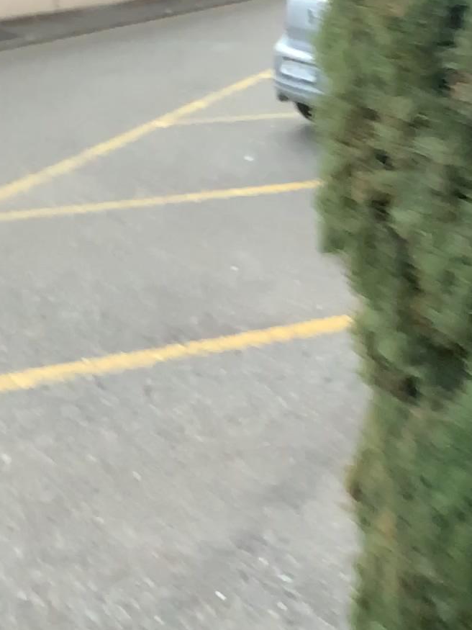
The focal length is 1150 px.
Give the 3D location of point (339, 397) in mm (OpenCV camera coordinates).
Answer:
(357, 282, 3934)

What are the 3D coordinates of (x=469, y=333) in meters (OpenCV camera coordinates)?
(0.24, 0.02, 1.16)

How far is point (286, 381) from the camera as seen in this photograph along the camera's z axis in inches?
159

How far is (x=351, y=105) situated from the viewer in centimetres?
122

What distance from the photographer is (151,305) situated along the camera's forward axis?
15.5ft

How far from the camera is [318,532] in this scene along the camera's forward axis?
9.94 ft

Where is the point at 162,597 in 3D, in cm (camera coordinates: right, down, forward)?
(-17, 67, 273)

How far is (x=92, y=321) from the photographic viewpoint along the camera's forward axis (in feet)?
14.9

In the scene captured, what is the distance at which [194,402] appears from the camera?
3.84 m

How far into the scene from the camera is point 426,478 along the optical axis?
122cm

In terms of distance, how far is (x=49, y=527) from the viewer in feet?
10.0

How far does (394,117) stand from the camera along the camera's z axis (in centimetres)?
111
